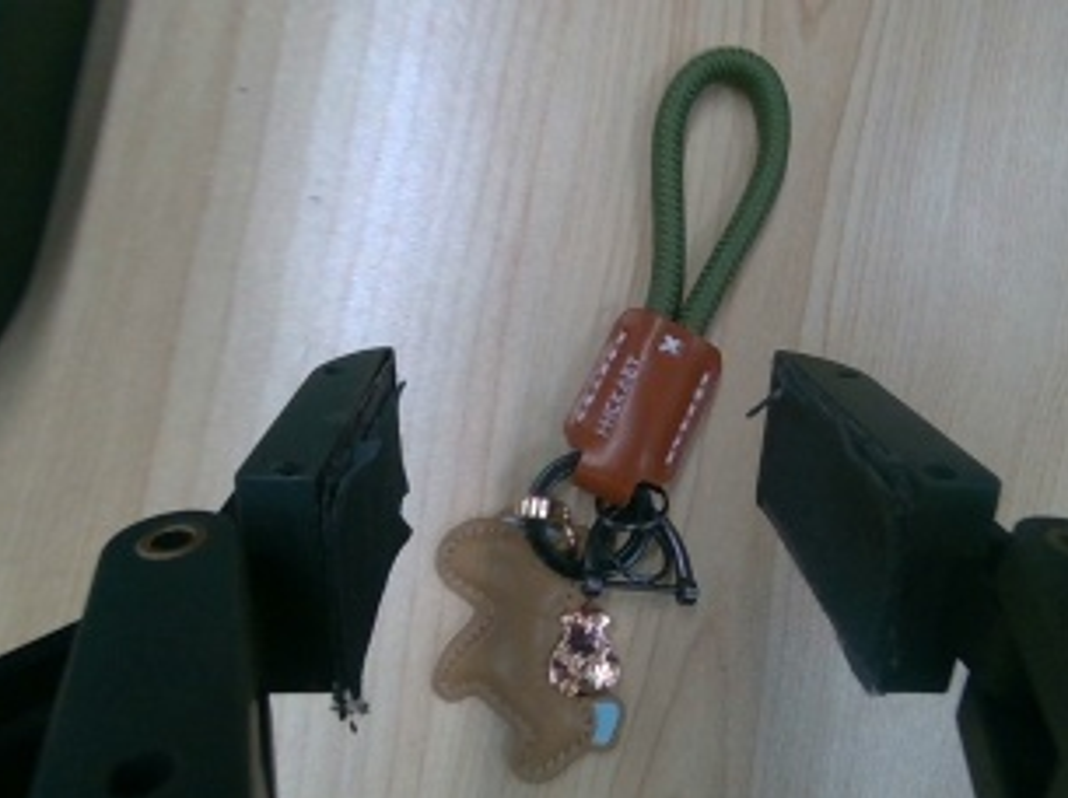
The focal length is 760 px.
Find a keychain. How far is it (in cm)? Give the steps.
Pixel: (534, 565)
Edges: (501, 711), (790, 124)
Span in pixels = √((790 - 501)² + (711 - 124)²) = 654 px
True span ≈ 14.6 cm
Distance from the camera = focal length × true span / span in pixels = 760 × 14.6 / 654 = 17.0 cm
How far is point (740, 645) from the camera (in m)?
0.17
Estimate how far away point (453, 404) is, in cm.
17.3
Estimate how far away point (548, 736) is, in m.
0.17
